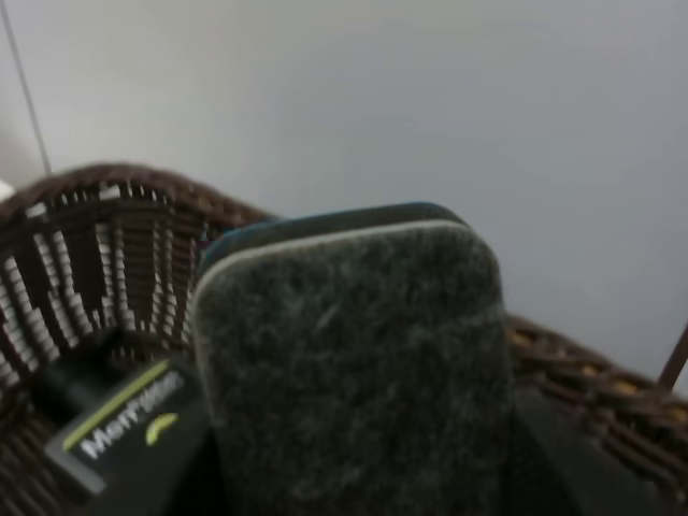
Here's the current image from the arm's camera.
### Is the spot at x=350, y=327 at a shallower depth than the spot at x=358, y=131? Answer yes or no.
Yes

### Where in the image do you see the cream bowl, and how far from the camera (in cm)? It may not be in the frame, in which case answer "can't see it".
can't see it

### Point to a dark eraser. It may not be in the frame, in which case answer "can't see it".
x=349, y=367

